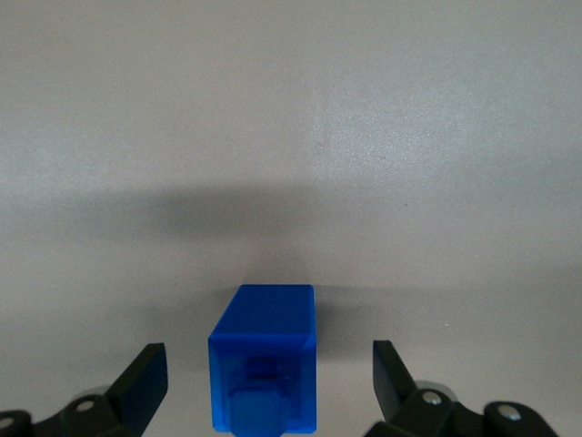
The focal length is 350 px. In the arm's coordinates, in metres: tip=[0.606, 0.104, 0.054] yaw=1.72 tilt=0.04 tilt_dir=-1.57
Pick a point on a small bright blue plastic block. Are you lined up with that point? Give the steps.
Small bright blue plastic block: at (264, 339)
Going straight down, the gripper lands at: (273, 339)
Offset right in the picture ≈ -0.003 m
Offset up in the picture ≈ 0.002 m
Picture right, in the arm's axes = (cos(yaw), sin(yaw)) = (cos(1.72), sin(1.72)) = (-0.149, 0.989)
Picture up, in the arm's axes = (-sin(yaw), cos(yaw)) = (-0.989, -0.149)
Move = offset right × picture right + offset up × picture up = -0.003 × (-0.149, 0.989) + 0.002 × (-0.989, -0.149) = (-0.002, -0.003) m
Target = tip + move = (0.606, 0.104) + (-0.002, -0.003) = (0.604, 0.101) m
Length of the move = √((-0.002)² + (-0.003)²) = 0.004 m
Lined up (within 0.02 m)? 0.004 < 0.02, so yes
